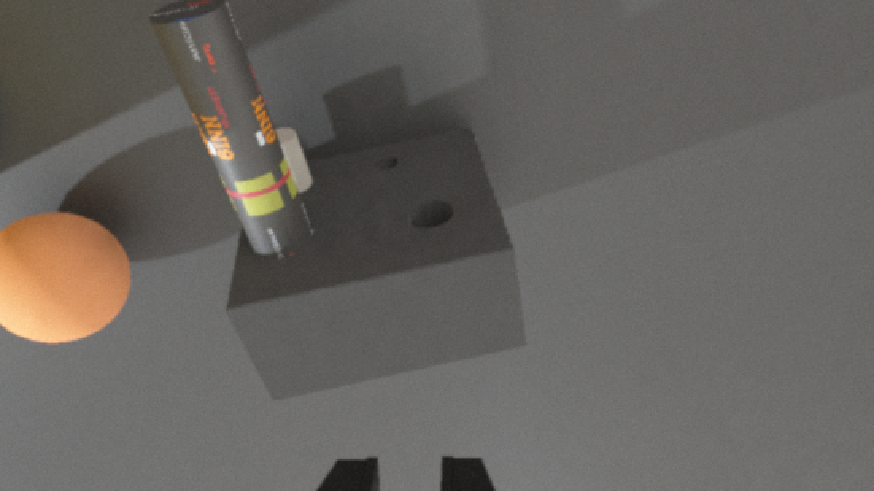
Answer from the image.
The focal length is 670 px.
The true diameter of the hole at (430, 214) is 1.4 centimeters.
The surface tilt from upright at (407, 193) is 0 deg.
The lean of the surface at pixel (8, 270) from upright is 42 deg.
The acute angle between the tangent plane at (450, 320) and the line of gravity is 90 deg.
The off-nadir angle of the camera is 37 deg.
